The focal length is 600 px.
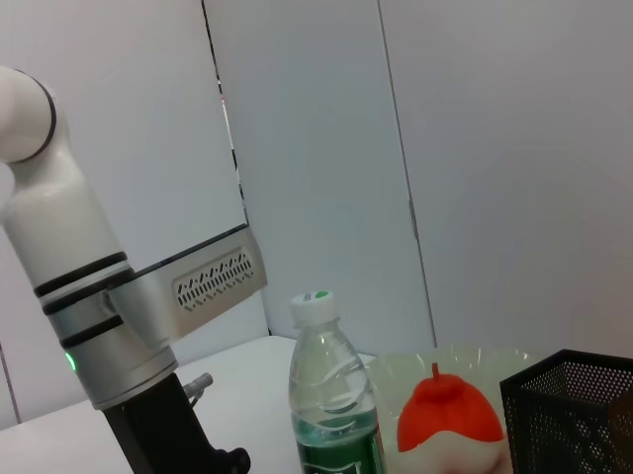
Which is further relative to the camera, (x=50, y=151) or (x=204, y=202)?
(x=204, y=202)

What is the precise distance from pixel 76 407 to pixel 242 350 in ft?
0.850

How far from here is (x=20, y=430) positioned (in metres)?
0.795

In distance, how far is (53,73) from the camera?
0.849 metres

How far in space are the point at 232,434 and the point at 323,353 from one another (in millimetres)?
299

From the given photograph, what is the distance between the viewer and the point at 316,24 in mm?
763

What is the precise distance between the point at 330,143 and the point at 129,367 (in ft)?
1.595

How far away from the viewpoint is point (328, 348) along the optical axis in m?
0.407

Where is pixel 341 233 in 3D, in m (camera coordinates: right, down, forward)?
(0.026, -0.007, 0.821)

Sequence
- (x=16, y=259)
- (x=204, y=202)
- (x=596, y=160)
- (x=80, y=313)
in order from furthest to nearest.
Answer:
(x=204, y=202)
(x=16, y=259)
(x=596, y=160)
(x=80, y=313)

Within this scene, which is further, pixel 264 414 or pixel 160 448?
pixel 264 414

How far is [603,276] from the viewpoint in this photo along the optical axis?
0.535m

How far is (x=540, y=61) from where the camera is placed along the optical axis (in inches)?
21.01

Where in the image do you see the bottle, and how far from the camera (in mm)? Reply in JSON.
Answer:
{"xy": [331, 400], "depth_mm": 400}

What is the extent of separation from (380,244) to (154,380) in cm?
42.6

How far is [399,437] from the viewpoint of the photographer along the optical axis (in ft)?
1.640

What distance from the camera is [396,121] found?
2.269 feet

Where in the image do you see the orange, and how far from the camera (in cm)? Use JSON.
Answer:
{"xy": [447, 416], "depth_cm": 48.3}

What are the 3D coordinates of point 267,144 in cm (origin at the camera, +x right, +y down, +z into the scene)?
(-8.5, -14.5, 91.8)
